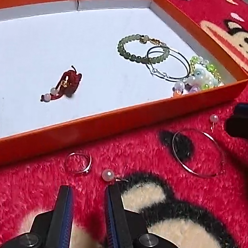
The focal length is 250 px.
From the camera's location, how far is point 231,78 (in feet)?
0.819

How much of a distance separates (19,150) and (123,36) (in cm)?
18.2

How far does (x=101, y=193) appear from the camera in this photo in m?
0.152

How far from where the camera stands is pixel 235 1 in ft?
1.638

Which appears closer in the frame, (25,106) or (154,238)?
(154,238)

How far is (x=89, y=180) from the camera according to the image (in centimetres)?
15.6

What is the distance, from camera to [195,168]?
18.2cm

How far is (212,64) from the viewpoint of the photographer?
268 mm

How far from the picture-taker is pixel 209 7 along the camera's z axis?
40.9 cm

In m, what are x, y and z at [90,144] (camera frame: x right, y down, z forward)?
(-0.023, 0.014, 0.173)

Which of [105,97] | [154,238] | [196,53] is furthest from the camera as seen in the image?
[196,53]

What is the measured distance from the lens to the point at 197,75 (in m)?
0.226

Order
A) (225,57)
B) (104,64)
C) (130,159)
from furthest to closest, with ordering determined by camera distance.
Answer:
(225,57)
(104,64)
(130,159)

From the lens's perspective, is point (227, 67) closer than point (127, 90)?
No

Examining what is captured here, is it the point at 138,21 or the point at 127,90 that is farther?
the point at 138,21

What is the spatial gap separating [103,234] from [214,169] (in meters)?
0.102

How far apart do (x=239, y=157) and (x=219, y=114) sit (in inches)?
1.93

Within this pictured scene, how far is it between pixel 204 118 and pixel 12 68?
0.180m

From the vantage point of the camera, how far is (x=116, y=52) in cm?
24.6

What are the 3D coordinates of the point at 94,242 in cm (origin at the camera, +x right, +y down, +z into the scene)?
(-1.6, 6.9, 13.1)

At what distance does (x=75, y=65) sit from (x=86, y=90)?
3.2 centimetres

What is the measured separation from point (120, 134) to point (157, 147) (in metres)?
0.030

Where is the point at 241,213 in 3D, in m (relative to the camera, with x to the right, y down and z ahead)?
(0.091, 0.066, 0.164)
